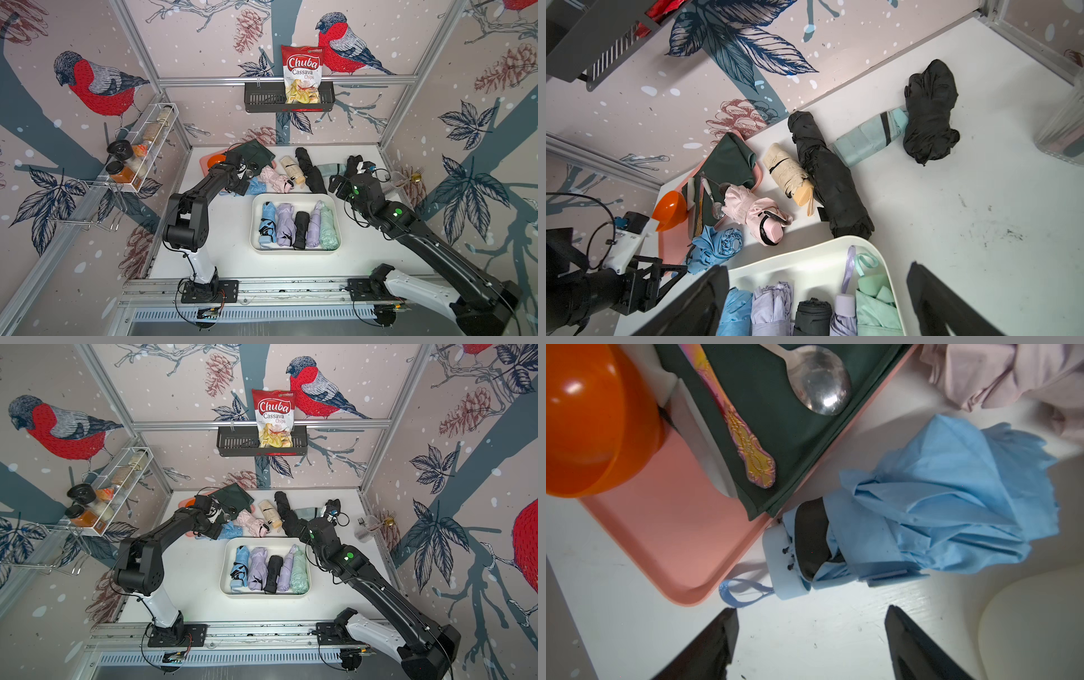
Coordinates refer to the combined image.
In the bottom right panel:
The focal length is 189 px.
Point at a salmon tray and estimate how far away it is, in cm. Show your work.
Location: (661, 533)
Edge pixels: (632, 559), (709, 479)
Apparent size = sqrt((709 - 632)^2 + (559 - 479)^2) = 111 px
Real size: about 10.9 cm
Distance = focal length * real size / apparent size = 189 * 10.9 / 111 = 18.6 cm
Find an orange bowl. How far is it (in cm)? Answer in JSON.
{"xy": [589, 417], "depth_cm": 14.9}
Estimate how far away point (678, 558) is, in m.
0.186
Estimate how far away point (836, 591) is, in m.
0.163
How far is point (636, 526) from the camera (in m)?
0.190
